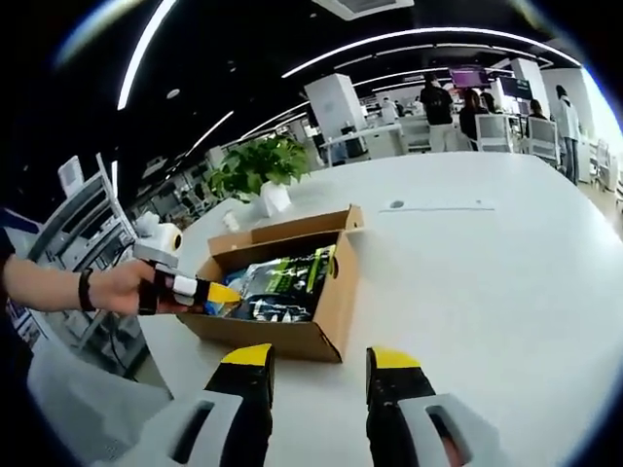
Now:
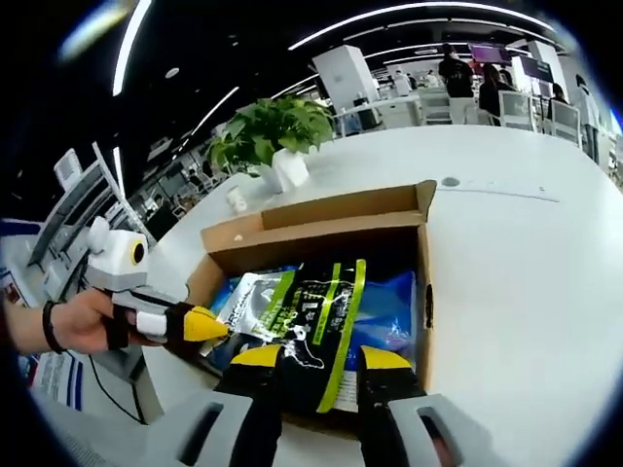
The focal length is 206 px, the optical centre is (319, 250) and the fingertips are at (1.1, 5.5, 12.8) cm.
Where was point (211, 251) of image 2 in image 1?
[215, 254]
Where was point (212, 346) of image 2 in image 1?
[229, 308]
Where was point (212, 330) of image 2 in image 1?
[229, 295]
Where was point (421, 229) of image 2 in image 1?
[340, 234]
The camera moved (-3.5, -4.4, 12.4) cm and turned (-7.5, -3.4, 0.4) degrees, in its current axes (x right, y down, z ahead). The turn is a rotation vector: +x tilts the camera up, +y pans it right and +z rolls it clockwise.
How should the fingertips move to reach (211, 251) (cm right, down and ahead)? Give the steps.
Same point in image 1: (215, 254)
Lens distortion: small
Without the rotation = (215, 254) rotated by (7.5, 3.4, -0.4) degrees = (229, 228)
Disparity in y = 228 - 251 = -23 px
Pixels from centre = 228 - 250 = -22 px
Depth = (focal length · move down - pixels from centre · move ahead) / disparity = (206 · (-4.4) - (-22) · 12.4) / (-23) = (-906.4 - (-272.8)) / (-23) = -633.6 / (-23) = 27.5 cm
Right of the camera ≈ -16.0 cm
Down from the camera ≈ 0.1 cm
Offset = (right, down, depth) - fingertips = (-16.0, 0.1, 27.5) - (1.1, 5.5, 12.8) = (-17.1, -5.4, 14.7) cm
Between the fingers? no
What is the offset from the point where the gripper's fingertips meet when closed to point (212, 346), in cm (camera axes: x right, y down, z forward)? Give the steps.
Same point in image 1: (229, 308)
Lens distortion: too large to triangulate
Estimated depth ≈ 17.9 cm
Right of the camera ≈ -11.3 cm
Down from the camera ≈ 10.1 cm
Offset = (right, down, depth) - fingertips = (-11.3, 10.1, 17.9) - (1.1, 5.5, 12.8) = (-12.4, 4.6, 5.1) cm
Between the fingers? no
